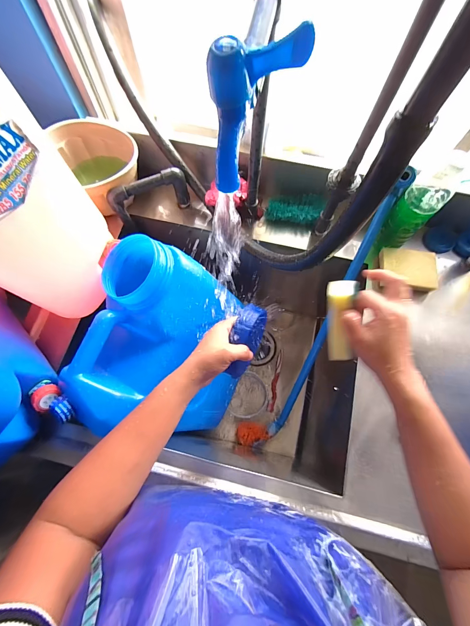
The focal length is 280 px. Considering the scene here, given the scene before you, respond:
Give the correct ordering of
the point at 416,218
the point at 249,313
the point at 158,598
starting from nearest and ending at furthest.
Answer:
the point at 158,598
the point at 249,313
the point at 416,218

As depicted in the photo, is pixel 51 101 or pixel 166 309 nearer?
pixel 166 309

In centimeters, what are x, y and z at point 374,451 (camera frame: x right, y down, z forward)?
(22.9, 22.8, 46.1)

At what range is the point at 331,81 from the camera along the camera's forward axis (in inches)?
21.61

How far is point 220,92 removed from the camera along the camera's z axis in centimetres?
18.6

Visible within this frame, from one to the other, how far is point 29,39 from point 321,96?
534mm

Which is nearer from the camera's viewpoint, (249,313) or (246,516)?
(246,516)

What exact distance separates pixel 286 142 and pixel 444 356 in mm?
547

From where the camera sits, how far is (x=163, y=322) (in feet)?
1.47

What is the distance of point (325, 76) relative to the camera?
54.7 cm

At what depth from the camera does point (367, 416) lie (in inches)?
18.74

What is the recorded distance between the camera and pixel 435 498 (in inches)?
12.15

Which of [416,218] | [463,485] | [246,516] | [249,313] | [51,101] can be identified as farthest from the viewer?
[51,101]

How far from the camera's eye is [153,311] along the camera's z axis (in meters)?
0.44

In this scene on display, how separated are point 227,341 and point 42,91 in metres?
0.62

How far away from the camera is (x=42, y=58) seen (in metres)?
0.50

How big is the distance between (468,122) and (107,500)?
0.78 m

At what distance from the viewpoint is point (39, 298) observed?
0.43m

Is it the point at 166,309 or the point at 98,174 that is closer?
the point at 166,309

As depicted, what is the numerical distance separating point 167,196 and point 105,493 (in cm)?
60.8

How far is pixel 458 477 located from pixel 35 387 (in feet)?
1.83

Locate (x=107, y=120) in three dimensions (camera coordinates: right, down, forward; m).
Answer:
(-0.290, -0.438, 0.636)

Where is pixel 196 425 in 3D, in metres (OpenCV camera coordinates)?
(-0.084, 0.247, 0.614)
